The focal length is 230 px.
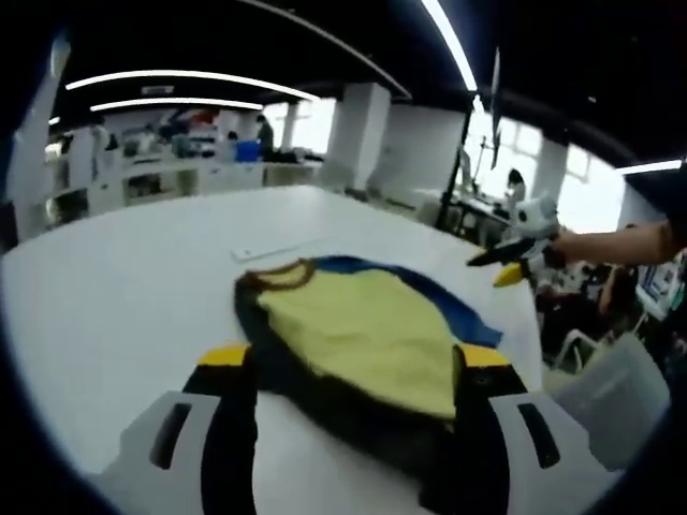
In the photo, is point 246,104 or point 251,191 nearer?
point 251,191

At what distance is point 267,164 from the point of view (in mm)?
2335

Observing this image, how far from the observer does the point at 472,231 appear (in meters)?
2.236

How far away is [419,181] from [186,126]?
576.1 centimetres

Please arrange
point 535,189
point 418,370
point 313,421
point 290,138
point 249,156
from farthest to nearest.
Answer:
point 290,138 > point 535,189 > point 249,156 > point 418,370 > point 313,421

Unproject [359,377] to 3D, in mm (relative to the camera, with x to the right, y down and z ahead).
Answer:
(6, 126, 206)

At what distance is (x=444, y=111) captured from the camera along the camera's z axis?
3.870 meters

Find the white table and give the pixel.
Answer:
(118, 279)

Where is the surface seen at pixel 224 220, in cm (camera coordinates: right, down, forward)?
(-36.8, -9.2, 58.1)

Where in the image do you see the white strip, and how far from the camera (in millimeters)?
[268,250], 470 millimeters

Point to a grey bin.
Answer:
(617, 397)

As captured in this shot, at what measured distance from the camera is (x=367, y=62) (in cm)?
273.7

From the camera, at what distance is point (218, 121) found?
172.66 inches

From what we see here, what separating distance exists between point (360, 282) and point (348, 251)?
0.147 metres

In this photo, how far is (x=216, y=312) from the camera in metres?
0.269

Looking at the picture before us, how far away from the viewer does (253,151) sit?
7.526 feet

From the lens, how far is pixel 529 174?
10.863 feet

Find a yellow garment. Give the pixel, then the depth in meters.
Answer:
(360,327), 0.301 meters

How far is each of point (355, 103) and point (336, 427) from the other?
16.001 feet

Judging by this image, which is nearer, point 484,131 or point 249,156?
point 249,156

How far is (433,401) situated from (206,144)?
589.5 centimetres
